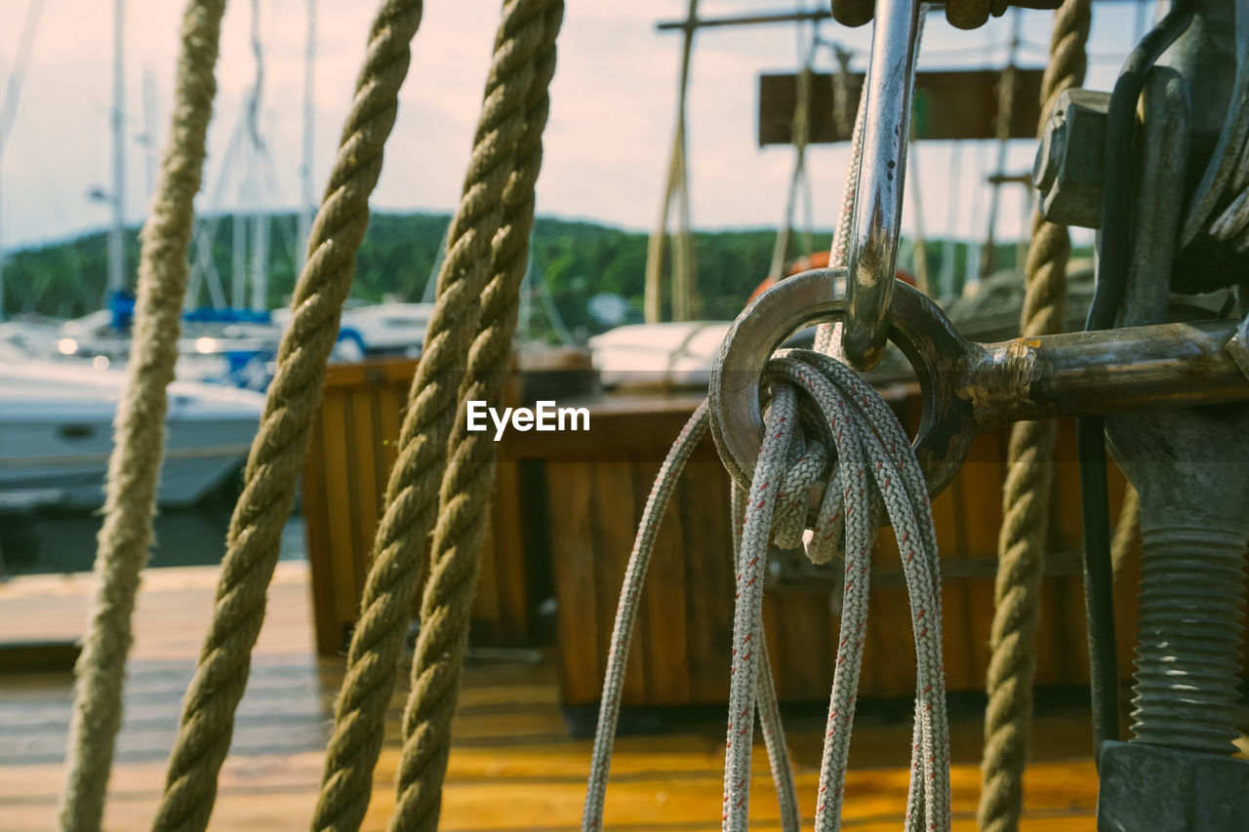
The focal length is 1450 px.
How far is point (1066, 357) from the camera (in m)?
0.45
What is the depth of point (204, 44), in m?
0.57
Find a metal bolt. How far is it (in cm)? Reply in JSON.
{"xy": [1073, 159], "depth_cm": 49.4}
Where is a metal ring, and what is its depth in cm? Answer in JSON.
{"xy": [829, 306], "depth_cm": 44.2}
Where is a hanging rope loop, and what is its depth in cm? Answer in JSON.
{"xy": [777, 515], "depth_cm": 43.6}
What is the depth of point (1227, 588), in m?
0.47
